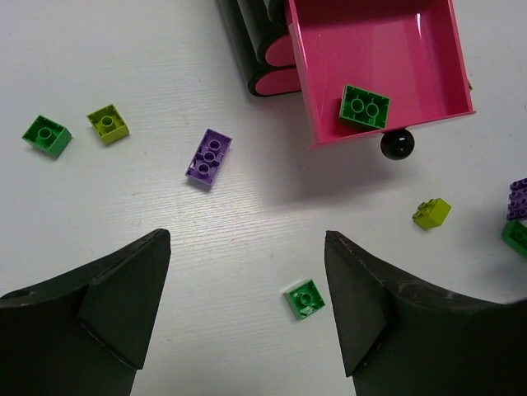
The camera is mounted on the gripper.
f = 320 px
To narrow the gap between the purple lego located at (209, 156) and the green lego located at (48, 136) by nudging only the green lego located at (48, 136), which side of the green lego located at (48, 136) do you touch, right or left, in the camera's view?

left

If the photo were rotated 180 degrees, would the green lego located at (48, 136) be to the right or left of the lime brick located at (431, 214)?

right

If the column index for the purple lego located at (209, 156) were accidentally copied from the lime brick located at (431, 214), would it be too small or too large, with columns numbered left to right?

too large

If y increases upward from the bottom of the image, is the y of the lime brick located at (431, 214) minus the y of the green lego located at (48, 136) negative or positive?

negative

